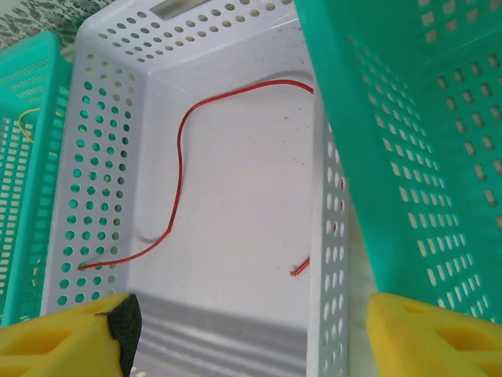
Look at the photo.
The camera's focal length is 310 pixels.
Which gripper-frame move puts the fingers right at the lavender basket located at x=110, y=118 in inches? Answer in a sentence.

Using the gripper's own axes, the move from the fingertips to the lavender basket located at x=110, y=118 is 5.8 inches left, 0.1 inches up and 10.1 inches forward.

